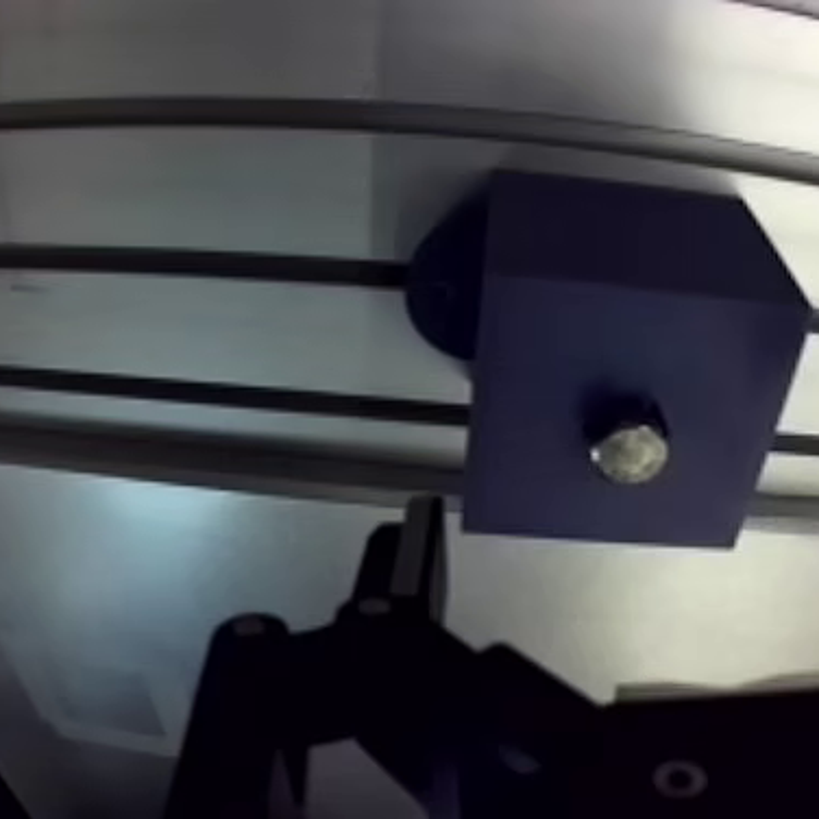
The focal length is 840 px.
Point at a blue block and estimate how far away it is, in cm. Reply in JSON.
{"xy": [626, 360], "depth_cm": 18.6}
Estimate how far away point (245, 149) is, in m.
0.23
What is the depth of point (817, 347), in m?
0.26
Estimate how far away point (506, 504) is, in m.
0.21
